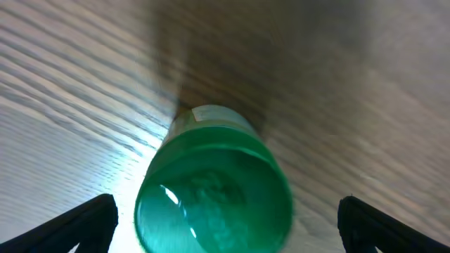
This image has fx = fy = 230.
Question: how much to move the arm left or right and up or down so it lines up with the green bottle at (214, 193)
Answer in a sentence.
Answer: That's 0.4 cm to the left and 0.9 cm up.

